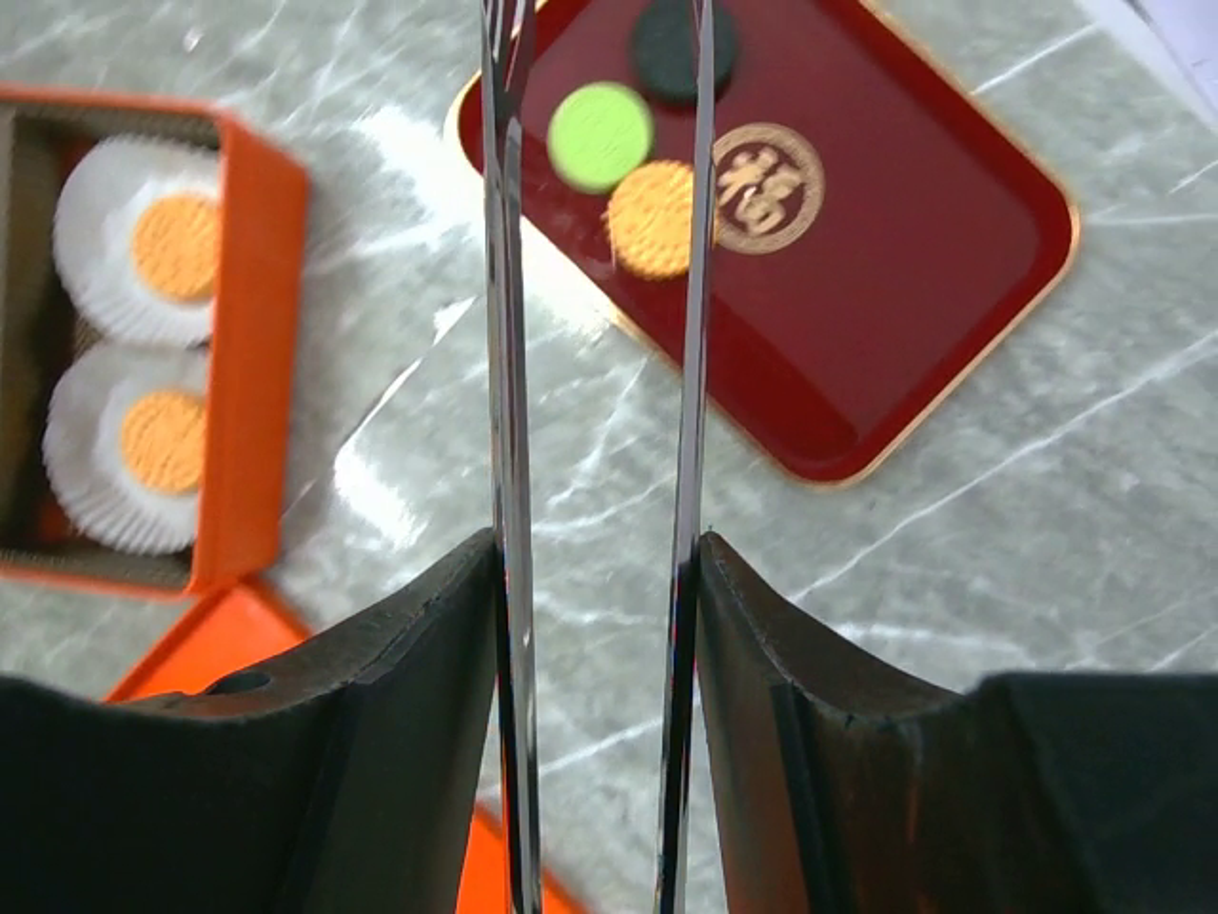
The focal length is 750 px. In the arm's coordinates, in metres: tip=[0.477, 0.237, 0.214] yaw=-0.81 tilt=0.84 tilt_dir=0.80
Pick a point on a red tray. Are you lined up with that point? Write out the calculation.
Red tray: pixel (916, 237)
Spot straight below the gripper: (640, 477)
Error right in the picture ≈ 0.123 m
Error up in the picture ≈ 0.106 m
Picture right, in the arm's axes = (cos(yaw), sin(yaw)) = (cos(-0.81), sin(-0.81)) = (0.689, -0.724)
Picture up, in the arm's axes = (-sin(yaw), cos(yaw)) = (0.724, 0.689)
Move = error right × picture right + error up × picture up = 0.123 × (0.689, -0.724) + 0.106 × (0.724, 0.689) = (0.161, -0.016) m
Goal = tip + move = (0.477, 0.237) + (0.161, -0.016) = (0.638, 0.221) m
Length of the move = √(0.161² + (-0.016)²) = 0.162 m
Lined up (within 0.02 m)? 0.162 ≥ 0.02, so no
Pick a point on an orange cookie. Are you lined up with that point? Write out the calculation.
Orange cookie: pixel (162, 427)
Spot straight below the gripper: (640, 477)
Error right in the picture ≈ -0.218 m
Error up in the picture ≈ 0.024 m
Picture right, in the arm's axes = (cos(yaw), sin(yaw)) = (cos(-0.81), sin(-0.81)) = (0.689, -0.724)
Picture up, in the arm's axes = (-sin(yaw), cos(yaw)) = (0.724, 0.689)
Move = error right × picture right + error up × picture up = -0.218 × (0.689, -0.724) + 0.024 × (0.724, 0.689) = (-0.133, 0.174) m
Goal = tip + move = (0.477, 0.237) + (-0.133, 0.174) = (0.344, 0.411) m
Length of the move = √((-0.133)² + 0.174²) = 0.219 m
Lined up (within 0.02 m)? 0.219 ≥ 0.02, so no
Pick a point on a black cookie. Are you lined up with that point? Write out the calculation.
Black cookie: pixel (667, 37)
Spot straight below the gripper: (640, 477)
Error right in the picture ≈ 0.014 m
Error up in the picture ≈ 0.190 m
Picture right, in the arm's axes = (cos(yaw), sin(yaw)) = (cos(-0.81), sin(-0.81)) = (0.689, -0.724)
Picture up, in the arm's axes = (-sin(yaw), cos(yaw)) = (0.724, 0.689)
Move = error right × picture right + error up × picture up = 0.014 × (0.689, -0.724) + 0.190 × (0.724, 0.689) = (0.147, 0.121) m
Goal = tip + move = (0.477, 0.237) + (0.147, 0.121) = (0.624, 0.358) m
Length of the move = √(0.147² + 0.121²) = 0.190 m
Lined up (within 0.02 m)? 0.190 ≥ 0.02, so no
